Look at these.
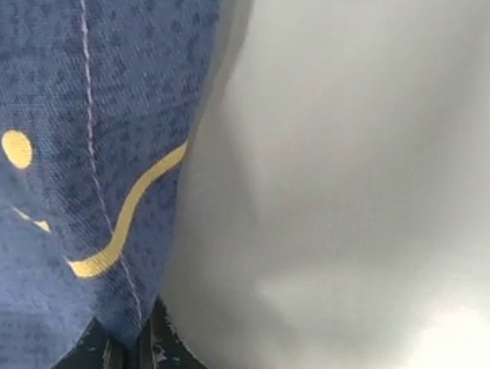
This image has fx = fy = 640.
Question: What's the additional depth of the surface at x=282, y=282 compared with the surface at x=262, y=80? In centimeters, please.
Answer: Roughly 2.6 cm.

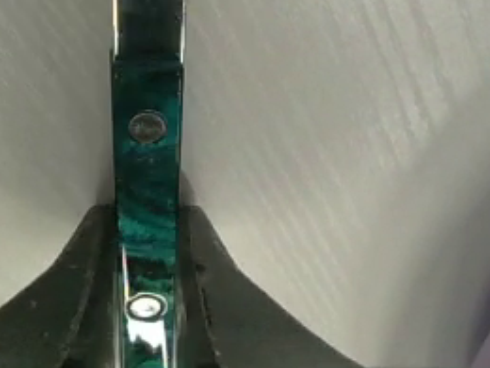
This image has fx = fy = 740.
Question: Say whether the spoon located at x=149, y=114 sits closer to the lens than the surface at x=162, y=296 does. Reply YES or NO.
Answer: YES.

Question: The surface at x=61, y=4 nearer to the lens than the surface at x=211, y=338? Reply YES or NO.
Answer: NO.

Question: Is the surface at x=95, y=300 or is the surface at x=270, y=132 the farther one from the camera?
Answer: The surface at x=270, y=132.

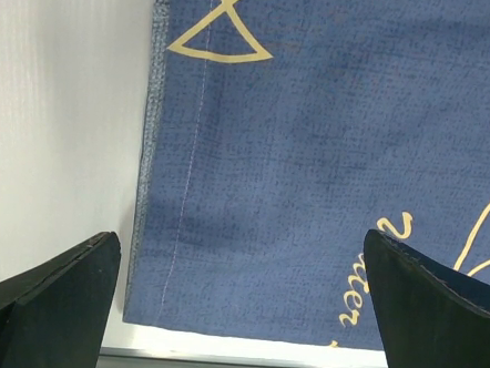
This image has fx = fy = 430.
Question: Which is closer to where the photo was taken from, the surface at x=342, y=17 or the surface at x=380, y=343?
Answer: The surface at x=342, y=17.

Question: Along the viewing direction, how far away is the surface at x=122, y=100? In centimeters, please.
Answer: Roughly 22.0 cm.

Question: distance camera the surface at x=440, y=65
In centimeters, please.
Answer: Roughly 22.4 cm.

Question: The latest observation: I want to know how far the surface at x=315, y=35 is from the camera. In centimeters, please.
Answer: Roughly 21.1 cm.

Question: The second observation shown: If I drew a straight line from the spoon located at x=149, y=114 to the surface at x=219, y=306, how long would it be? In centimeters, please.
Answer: Roughly 4.0 cm.

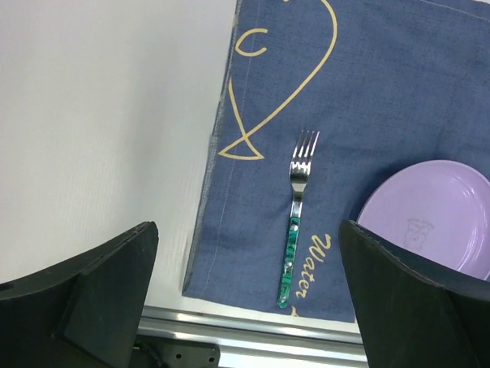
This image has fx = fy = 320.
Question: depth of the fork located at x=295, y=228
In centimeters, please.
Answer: Roughly 36.9 cm.

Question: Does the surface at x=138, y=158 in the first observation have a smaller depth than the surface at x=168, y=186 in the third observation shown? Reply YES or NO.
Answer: YES.

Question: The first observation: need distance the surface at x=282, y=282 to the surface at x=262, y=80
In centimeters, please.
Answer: Roughly 4.4 cm.

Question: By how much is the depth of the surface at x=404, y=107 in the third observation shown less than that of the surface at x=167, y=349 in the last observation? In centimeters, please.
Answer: 14.3 cm.

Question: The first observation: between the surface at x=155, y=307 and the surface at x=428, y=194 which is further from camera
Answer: The surface at x=155, y=307.

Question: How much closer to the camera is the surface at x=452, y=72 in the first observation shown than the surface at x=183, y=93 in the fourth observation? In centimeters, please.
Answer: 24.7 cm.

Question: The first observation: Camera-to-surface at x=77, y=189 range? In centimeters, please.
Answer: Roughly 11.2 cm.

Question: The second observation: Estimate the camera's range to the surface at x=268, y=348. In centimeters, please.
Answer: Roughly 8.3 cm.

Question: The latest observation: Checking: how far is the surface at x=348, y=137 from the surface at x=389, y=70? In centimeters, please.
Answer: Roughly 8.9 cm.

